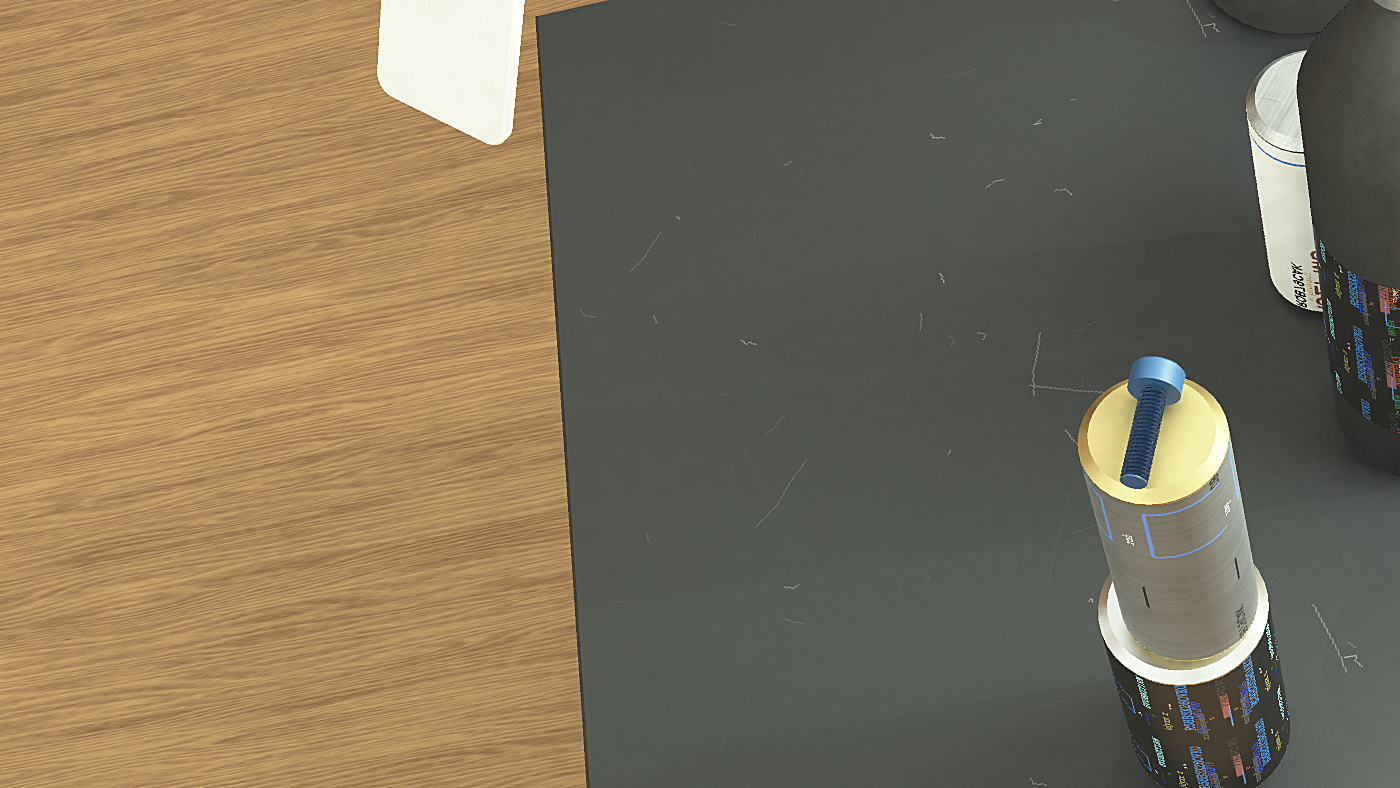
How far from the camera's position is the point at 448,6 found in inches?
50.25

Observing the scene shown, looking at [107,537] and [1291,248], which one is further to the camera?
[107,537]

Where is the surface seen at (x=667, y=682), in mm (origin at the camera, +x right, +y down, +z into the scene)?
(-15, 129, 1340)

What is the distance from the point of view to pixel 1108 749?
1273mm

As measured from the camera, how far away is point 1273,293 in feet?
4.490

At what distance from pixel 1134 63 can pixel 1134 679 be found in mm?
398

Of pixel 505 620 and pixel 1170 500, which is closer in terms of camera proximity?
pixel 1170 500

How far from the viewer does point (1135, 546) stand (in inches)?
42.29

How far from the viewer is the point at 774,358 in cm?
141.6

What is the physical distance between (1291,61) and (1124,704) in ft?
0.930

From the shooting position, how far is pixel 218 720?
2.258 metres

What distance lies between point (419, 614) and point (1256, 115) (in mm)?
1134

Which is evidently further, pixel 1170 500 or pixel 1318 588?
pixel 1318 588

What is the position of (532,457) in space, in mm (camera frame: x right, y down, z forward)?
(-129, 49, 2312)

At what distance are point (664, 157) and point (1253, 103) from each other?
1.116 feet

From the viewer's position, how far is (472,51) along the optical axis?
128.5cm

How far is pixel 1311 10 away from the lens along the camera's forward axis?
141.8cm
